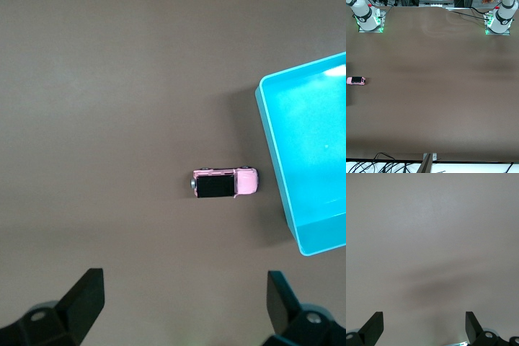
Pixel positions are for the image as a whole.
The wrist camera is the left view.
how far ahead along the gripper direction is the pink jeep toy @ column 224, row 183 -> ~36.8 centimetres
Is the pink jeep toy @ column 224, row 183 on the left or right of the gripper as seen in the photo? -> right
